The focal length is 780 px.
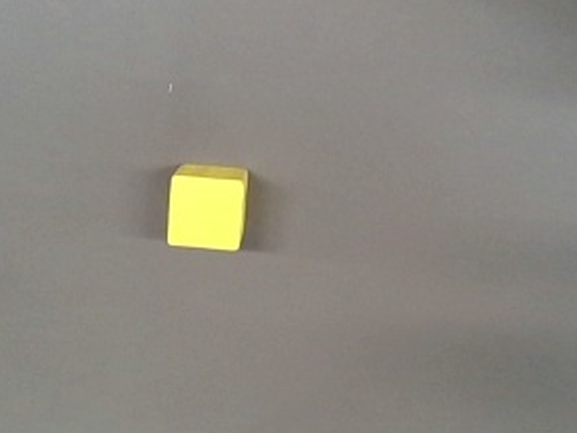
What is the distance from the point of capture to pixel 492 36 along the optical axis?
1.777 feet

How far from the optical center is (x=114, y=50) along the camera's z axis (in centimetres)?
54.5

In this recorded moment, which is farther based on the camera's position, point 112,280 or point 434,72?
point 112,280

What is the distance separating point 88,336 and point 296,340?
16.0 cm

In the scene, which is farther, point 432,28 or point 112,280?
point 112,280

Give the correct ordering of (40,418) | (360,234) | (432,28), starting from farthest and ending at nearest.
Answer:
(40,418)
(360,234)
(432,28)

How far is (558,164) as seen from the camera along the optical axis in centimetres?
56.2

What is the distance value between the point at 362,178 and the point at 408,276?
8.2 centimetres

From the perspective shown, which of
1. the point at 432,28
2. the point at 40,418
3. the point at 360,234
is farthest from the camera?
the point at 40,418

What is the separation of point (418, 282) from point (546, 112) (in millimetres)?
154

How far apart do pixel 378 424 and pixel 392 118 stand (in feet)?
0.783

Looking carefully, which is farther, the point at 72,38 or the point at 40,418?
the point at 40,418

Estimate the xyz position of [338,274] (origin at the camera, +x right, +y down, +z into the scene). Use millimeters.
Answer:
(37, 43, 583)

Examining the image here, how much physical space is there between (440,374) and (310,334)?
10.5 centimetres

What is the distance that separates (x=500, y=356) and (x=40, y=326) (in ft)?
1.158

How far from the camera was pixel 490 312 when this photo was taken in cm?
58.9

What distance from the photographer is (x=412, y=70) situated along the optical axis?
1.796 ft

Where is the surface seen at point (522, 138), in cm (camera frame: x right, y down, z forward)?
(16.8, -5.6, 55.8)

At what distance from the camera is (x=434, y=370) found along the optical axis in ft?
1.969

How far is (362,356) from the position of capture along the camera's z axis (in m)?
0.598

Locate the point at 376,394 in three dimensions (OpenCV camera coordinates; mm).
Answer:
(68, 137, 605)

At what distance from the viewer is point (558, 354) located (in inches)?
23.46

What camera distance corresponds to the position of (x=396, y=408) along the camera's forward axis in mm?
608
